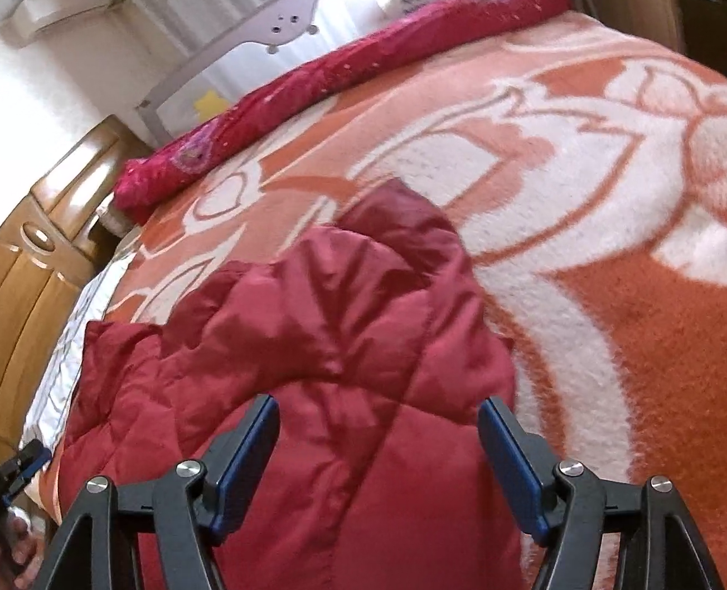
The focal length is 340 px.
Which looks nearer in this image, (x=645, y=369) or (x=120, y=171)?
(x=645, y=369)

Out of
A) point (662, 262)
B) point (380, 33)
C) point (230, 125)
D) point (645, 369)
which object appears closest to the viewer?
point (645, 369)

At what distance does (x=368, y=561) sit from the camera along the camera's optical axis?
11.8cm

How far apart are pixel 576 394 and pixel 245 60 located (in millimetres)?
1771

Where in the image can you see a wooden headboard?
(18, 284)

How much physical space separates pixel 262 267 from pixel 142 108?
1.958 meters

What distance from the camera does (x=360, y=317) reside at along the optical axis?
0.186m

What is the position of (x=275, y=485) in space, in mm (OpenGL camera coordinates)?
(-43, -91, -144)

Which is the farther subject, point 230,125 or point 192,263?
point 230,125

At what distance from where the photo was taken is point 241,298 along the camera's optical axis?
237 millimetres

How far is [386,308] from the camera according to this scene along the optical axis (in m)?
0.185

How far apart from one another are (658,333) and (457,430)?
15.8 cm

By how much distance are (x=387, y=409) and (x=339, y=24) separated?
5.293 ft

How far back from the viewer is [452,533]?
11.2cm

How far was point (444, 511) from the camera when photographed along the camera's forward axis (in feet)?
0.390

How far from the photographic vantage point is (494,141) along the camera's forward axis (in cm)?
39.6

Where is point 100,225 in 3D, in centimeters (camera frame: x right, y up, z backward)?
(-119.6, 32.9, -120.5)

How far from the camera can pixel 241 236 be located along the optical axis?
1.895ft
